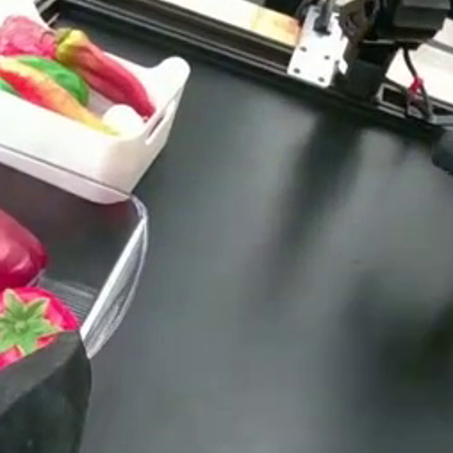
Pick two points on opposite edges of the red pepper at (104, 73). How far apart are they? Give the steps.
Physical size ≈ 10.6 cm
Endpoints: (58, 36), (152, 111)
Size in pixels = sqrt((152 - 58)^2 + (111 - 36)^2) = 120 px
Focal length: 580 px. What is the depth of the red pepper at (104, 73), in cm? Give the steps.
Distance = focal length * physical size / size in pixels = 580 * 10.6 / 120 = 51.2 cm
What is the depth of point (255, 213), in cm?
54.1
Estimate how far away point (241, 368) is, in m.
0.43
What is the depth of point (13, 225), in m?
0.40
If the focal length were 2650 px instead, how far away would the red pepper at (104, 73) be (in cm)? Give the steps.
Distance = focal length * physical size / size in pixels = 2650 * 10.6 / 120 = 234.1 cm
